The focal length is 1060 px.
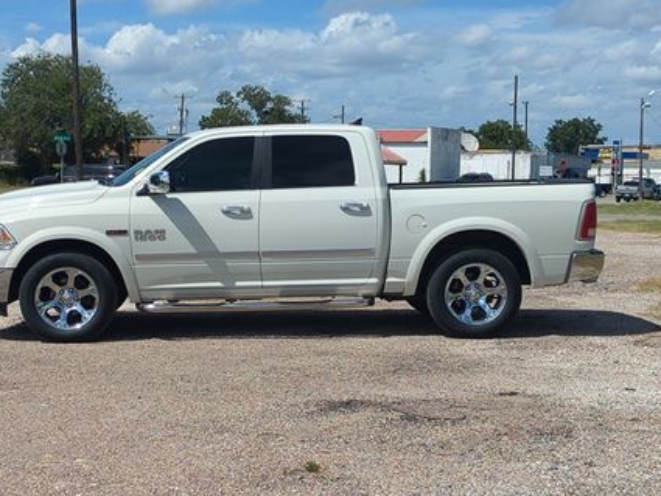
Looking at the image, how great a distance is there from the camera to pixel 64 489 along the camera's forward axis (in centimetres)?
513

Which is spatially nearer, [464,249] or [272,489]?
[272,489]

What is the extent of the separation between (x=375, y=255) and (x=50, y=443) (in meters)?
4.13

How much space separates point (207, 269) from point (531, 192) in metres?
2.99

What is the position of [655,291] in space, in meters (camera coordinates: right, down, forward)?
(3.90, 0.52, 12.97)

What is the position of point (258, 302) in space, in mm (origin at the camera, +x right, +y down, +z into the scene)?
(-638, 485, 9434)

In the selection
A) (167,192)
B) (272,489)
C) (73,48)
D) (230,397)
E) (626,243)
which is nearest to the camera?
(272,489)

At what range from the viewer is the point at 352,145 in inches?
377

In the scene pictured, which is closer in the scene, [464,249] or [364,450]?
[364,450]

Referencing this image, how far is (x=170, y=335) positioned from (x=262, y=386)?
8.25 feet

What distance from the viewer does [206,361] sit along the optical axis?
831 centimetres

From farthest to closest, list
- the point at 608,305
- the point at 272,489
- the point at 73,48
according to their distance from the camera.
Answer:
the point at 73,48 > the point at 608,305 > the point at 272,489

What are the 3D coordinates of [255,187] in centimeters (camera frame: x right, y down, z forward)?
(-66, -54, 936)

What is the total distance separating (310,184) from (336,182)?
0.78 feet

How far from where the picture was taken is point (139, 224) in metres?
9.17

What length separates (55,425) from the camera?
6319 millimetres

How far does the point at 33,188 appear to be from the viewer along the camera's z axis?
9766 mm

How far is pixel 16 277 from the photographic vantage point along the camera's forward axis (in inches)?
362

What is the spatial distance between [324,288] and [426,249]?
0.97 m

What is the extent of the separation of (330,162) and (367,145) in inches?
15.0

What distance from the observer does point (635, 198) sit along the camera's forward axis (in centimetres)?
7298

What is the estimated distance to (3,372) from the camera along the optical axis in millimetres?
7923

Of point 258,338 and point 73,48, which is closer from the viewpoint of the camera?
point 258,338
